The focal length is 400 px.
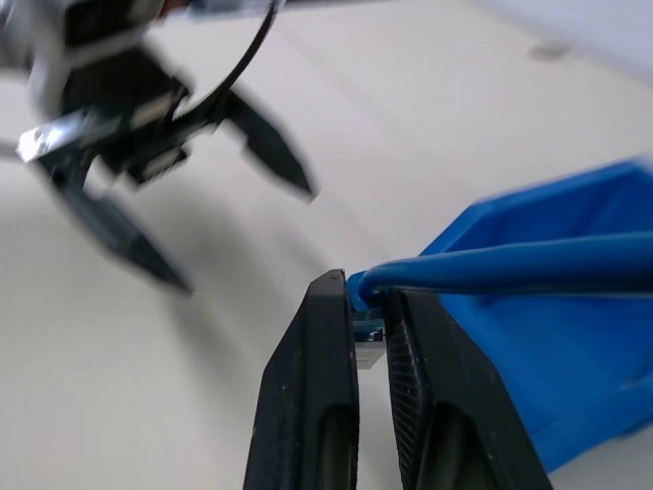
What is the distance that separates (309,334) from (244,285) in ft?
0.649

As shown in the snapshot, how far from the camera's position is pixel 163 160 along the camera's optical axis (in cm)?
20.2

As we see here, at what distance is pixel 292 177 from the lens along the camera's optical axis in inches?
9.01

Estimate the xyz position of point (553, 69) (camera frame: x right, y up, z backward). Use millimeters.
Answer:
(299, 226, -514)

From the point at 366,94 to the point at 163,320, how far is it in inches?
12.81

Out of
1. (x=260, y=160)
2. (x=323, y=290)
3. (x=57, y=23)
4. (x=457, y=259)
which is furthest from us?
(x=260, y=160)

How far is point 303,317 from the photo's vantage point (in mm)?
73

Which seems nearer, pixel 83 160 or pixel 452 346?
pixel 452 346

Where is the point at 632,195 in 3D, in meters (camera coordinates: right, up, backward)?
(0.179, 0.029, -0.230)

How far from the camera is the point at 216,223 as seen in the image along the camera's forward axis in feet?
0.956

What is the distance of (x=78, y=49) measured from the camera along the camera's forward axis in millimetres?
163

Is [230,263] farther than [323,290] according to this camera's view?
Yes

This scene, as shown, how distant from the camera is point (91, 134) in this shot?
6.66 inches

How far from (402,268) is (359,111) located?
37.7 centimetres

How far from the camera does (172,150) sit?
20.4cm

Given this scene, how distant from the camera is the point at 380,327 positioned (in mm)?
94
